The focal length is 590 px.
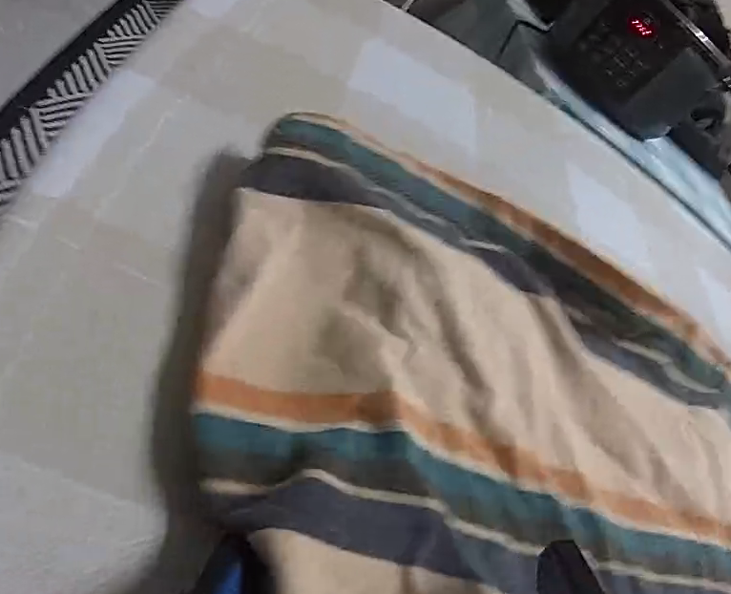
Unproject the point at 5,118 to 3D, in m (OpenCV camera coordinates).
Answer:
(-0.596, -0.321, 0.822)

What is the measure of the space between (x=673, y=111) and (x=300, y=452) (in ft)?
3.62

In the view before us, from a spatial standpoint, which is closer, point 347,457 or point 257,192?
point 347,457

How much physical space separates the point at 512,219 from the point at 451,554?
0.16 meters

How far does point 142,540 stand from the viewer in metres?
0.13

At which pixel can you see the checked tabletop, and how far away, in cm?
[50,370], 14.8 cm

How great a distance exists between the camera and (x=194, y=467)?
0.501ft

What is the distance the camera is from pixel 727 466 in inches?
10.41

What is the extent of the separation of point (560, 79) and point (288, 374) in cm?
100.9

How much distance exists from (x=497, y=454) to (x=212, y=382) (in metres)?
0.09

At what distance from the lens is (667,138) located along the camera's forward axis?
4.102ft

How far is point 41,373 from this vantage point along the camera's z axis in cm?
14.6

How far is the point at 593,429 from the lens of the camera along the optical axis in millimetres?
218

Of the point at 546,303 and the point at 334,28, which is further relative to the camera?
the point at 334,28

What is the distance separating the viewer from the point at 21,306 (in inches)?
6.09

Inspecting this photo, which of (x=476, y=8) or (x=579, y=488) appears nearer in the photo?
(x=579, y=488)

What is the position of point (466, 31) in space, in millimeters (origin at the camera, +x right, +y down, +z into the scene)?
(223, -631, 1276)

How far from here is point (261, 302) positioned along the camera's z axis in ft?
0.60
